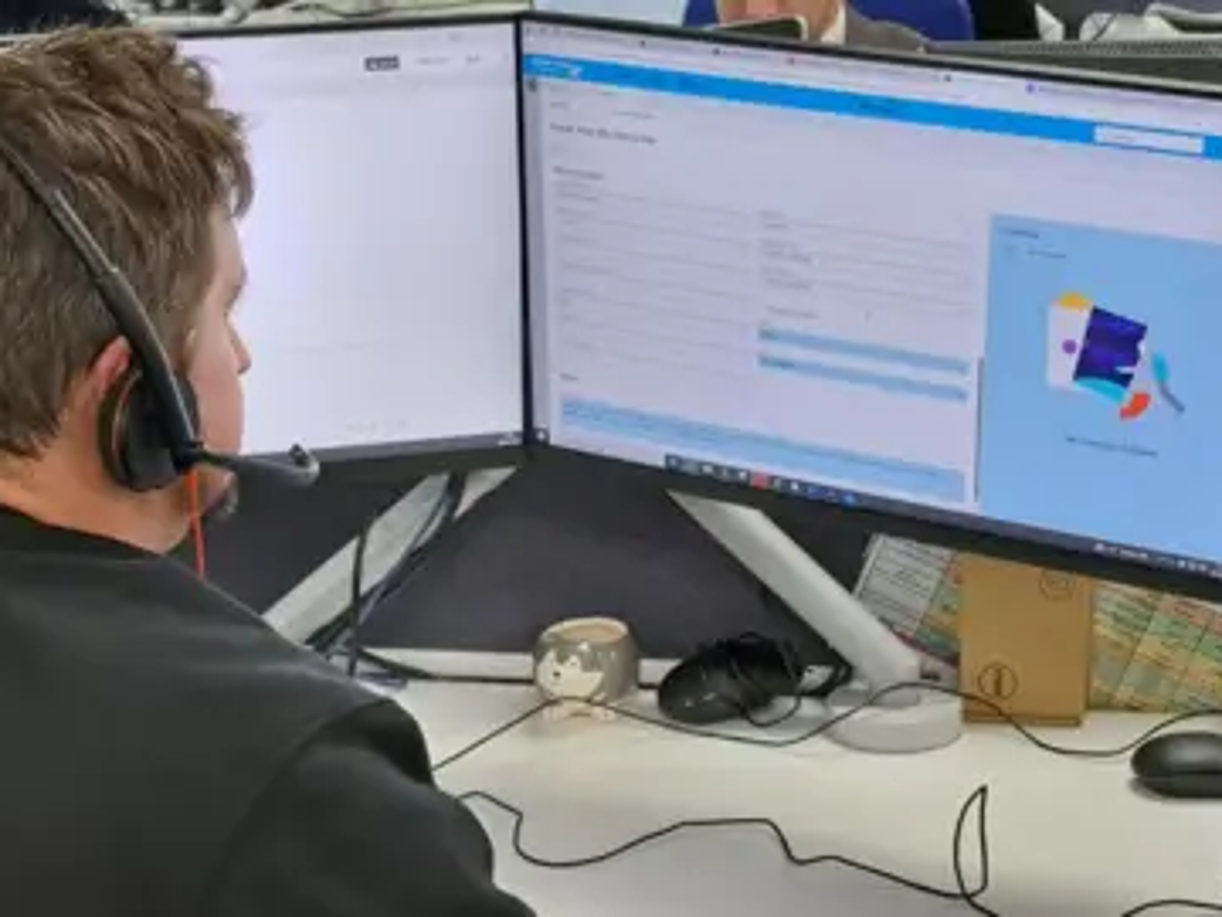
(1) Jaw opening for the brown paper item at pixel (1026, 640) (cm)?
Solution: 8
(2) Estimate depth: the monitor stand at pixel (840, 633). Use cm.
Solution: 236
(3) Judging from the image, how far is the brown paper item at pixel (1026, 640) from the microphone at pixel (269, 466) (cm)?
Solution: 56
